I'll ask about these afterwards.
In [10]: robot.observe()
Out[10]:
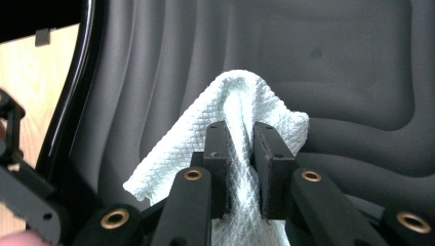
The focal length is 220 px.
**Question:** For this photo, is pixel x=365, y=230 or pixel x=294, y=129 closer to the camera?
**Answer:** pixel x=365, y=230

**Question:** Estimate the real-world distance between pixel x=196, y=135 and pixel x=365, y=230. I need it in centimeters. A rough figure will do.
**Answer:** around 9 cm

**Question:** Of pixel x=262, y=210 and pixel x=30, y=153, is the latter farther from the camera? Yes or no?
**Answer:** yes

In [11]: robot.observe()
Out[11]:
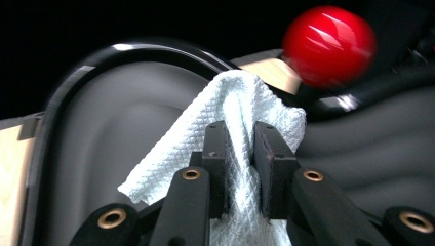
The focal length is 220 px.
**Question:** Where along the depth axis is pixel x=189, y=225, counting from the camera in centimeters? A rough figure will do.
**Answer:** around 5 cm

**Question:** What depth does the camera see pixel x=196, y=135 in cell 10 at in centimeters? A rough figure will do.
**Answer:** around 12 cm

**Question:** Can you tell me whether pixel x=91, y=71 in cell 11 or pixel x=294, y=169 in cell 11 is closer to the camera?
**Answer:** pixel x=294, y=169 in cell 11

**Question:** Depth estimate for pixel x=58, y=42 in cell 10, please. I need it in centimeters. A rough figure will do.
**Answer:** around 38 cm

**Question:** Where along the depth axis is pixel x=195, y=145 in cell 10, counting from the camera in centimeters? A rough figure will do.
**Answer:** around 12 cm

